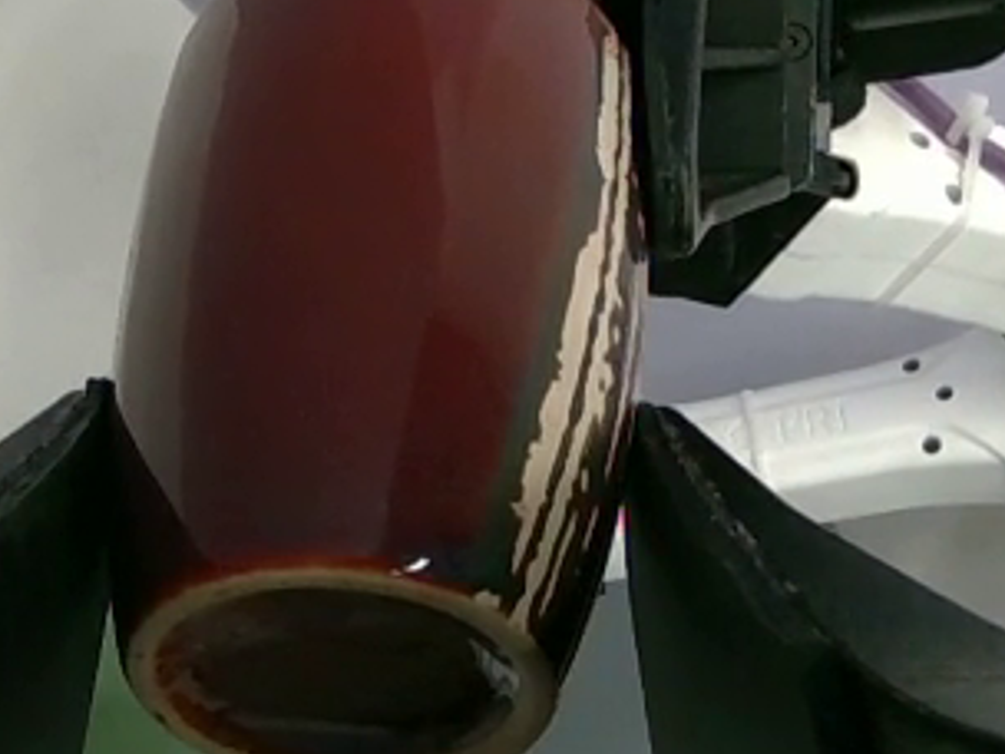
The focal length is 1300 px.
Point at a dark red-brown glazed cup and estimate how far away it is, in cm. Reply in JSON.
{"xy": [378, 345], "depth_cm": 11.9}
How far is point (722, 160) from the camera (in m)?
0.219
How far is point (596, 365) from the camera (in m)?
0.131
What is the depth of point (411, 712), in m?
0.129
